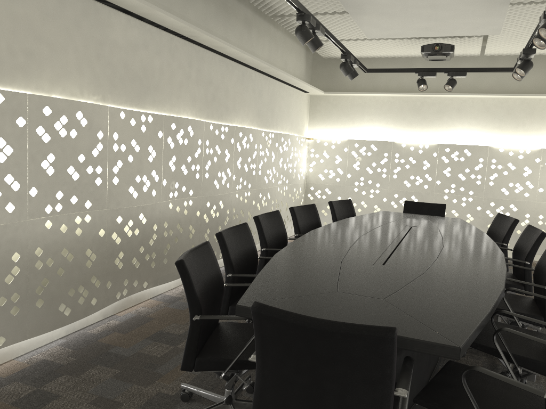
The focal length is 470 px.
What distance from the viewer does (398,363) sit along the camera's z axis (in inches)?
75.4

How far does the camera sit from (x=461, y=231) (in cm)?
367

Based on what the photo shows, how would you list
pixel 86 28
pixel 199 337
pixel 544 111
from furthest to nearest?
pixel 544 111
pixel 86 28
pixel 199 337

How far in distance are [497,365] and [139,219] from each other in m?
2.48

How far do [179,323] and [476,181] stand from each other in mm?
4455

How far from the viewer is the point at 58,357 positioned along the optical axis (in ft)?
8.52

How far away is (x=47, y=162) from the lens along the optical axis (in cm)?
263

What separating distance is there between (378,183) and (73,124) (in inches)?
182

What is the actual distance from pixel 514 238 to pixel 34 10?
5.70m

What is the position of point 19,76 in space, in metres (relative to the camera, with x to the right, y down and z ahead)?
(-1.29, -0.65, 2.41)

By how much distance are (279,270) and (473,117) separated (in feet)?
16.2

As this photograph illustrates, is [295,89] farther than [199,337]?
Yes

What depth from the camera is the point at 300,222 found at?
382 cm

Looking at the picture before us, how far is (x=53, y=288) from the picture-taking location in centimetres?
267

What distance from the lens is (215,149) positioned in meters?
4.30

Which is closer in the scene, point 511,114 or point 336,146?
point 511,114

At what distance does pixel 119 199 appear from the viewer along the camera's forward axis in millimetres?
3110

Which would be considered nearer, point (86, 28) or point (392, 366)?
point (392, 366)

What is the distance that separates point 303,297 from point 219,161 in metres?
2.77

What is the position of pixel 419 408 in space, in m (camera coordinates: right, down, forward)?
(0.69, 0.97, 2.24)

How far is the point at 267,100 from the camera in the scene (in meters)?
5.44

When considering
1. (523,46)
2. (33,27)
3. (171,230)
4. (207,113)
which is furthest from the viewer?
(523,46)

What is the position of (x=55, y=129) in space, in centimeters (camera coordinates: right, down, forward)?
(-118, -41, 257)
